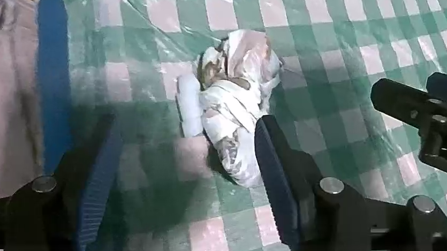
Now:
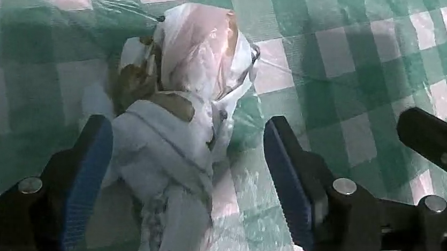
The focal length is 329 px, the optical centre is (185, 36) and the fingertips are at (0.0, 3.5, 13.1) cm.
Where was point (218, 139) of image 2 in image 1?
[263, 106]
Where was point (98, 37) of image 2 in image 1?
[185, 48]
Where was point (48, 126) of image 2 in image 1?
[157, 100]
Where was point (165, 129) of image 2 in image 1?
[236, 93]
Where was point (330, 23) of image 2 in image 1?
[330, 47]
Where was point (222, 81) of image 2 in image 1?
[263, 75]
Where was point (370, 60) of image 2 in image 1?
[360, 73]
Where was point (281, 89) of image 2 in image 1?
[298, 87]
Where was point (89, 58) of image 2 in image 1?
[180, 61]
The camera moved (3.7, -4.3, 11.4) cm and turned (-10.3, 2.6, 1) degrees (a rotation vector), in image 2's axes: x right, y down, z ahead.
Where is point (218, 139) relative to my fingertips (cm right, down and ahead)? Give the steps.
In image 1: (263, 106)
Lens distortion: small
Corrected for the turn = (263, 106) rotated by (10.3, -2.6, -1) degrees = (247, 44)
Disparity in y = 44 - 139 = -95 px
Pixels from centre = 44 - 36 = 8 px
Depth = (focal length · move down - pixels from centre · move ahead) / disparity = (329 · (-4.3) - 8 · 11.4) / (-95) = (-1414.7 - 91.2) / (-95) = -1505.9 / (-95) = 15.9 cm
Right of the camera ≈ 1.6 cm
Down from the camera ≈ 5.1 cm
From the fingertips = (right, down, depth) - fingertips = (1.6, 5.1, 15.9) - (0.0, 3.5, 13.1) = (1.6, 1.6, 2.8) cm
Would closing now pinch that exact spot? no
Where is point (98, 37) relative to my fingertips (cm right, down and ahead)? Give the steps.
In image 1: (185, 48)
Lens distortion: small
Corrected for the turn = (185, 48) rotated by (10.3, -2.6, -1) degrees = (170, -11)
Disparity in x = 170 - 98 = 72 px
Pixels from centre = 170 - 185 = -15 px
Depth = (focal length · move right - pixels from centre · move ahead) / disparity = (329 · 3.7 - (-15) · 11.4) / 72 = (1217.3 - (-171)) / 72 = 1388.3 / 72 = 19.3 cm
Right of the camera ≈ -5.3 cm
Down from the camera ≈ 0.1 cm
From the fingertips = (right, down, depth) - fingertips = (-5.3, 0.1, 19.3) - (0.0, 3.5, 13.1) = (-5.3, -3.4, 6.2) cm
Would closing now pinch that exact spot? no
